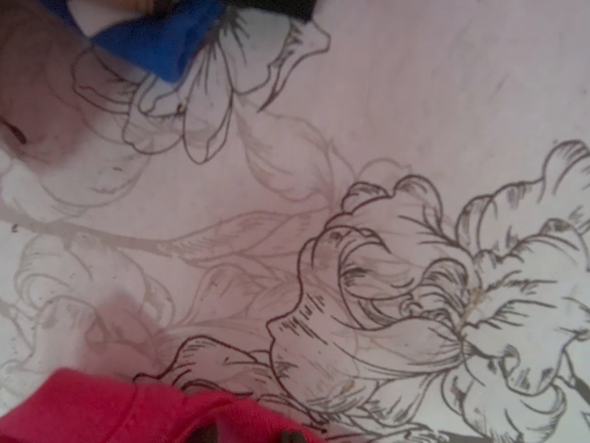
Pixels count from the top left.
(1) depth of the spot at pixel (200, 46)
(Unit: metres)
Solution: approximately 0.084 m
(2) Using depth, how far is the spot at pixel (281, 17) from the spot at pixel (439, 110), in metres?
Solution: approximately 0.044 m
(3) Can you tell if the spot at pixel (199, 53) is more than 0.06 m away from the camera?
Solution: yes
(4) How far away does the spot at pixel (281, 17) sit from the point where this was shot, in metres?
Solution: approximately 0.087 m
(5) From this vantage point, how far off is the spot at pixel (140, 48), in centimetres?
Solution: approximately 7.4 cm
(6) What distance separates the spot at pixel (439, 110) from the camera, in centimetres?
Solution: approximately 9.7 cm
